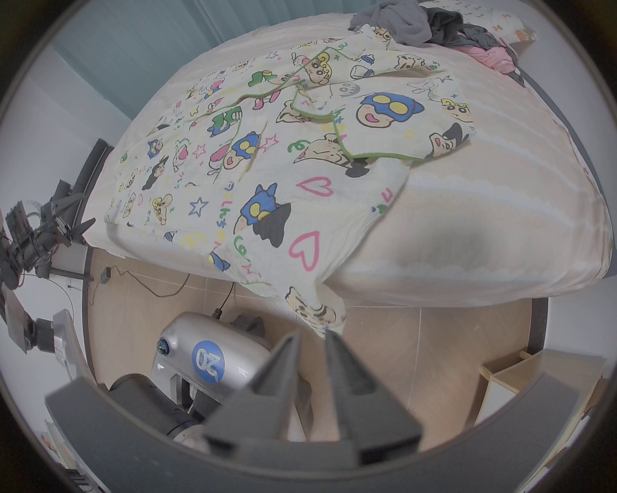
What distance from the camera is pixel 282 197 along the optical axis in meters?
0.12

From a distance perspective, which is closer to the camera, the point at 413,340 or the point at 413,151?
the point at 413,151

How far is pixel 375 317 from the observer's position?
0.48m

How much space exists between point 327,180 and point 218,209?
102 millimetres

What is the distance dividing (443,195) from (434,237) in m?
0.04

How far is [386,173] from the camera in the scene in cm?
11.4

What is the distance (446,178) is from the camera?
107 mm

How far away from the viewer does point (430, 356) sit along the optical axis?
1.308 ft

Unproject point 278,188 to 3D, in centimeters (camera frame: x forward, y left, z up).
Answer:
(12.5, 2.3, 4.6)

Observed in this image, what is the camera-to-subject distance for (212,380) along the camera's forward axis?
10.88 inches

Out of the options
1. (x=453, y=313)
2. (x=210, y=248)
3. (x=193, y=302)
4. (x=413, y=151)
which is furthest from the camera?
(x=193, y=302)

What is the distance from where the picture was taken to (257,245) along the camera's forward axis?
122mm

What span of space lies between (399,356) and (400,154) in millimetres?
565

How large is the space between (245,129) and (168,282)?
0.87 m

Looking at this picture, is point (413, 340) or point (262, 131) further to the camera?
point (413, 340)

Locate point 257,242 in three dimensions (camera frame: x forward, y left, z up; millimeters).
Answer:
(122, 37, 3)

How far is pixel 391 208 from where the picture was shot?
11.2 cm

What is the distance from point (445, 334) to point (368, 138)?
0.63 metres

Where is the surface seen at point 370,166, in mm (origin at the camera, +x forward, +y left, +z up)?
(117, -48, 62)

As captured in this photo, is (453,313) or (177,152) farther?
(453,313)

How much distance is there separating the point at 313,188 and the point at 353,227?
4.0 centimetres

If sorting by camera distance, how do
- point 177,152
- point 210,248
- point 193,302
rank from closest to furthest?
1. point 210,248
2. point 177,152
3. point 193,302

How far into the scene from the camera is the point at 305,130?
13.7 centimetres
